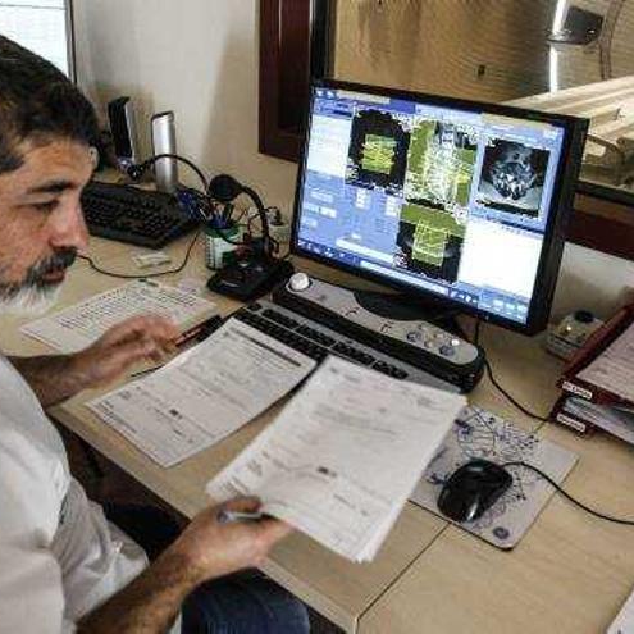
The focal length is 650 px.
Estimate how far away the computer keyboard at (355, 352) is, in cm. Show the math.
Edges: (257, 301), (459, 392)
Actual size: about 38.1 cm
Size in pixels = sqrt((459 - 257)^2 + (392 - 301)^2) = 222 px
Distance from the camera = focal length * actual size / size in pixels = 650 * 38.1 / 222 = 111.6 cm
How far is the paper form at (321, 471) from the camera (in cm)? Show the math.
Edges: (208, 492), (466, 400)
Actual size: about 34.6 cm
Size in pixels = sqrt((466 - 208)^2 + (492 - 400)^2) = 274 px
Distance from the camera = focal length * actual size / size in pixels = 650 * 34.6 / 274 = 82.1 cm
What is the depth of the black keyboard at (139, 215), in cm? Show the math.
Edges: (81, 202), (198, 226)
Actual size: about 29.3 cm
Size in pixels = sqrt((198 - 81)^2 + (226 - 202)^2) = 119 px
Distance from the camera = focal length * actual size / size in pixels = 650 * 29.3 / 119 = 160.0 cm
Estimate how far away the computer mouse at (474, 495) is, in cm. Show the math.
Edges: (499, 464), (446, 517)
Actual size: about 9.8 cm
Size in pixels = sqrt((499 - 446)^2 + (517 - 464)^2) = 75 px
Distance from the camera = focal length * actual size / size in pixels = 650 * 9.8 / 75 = 84.9 cm
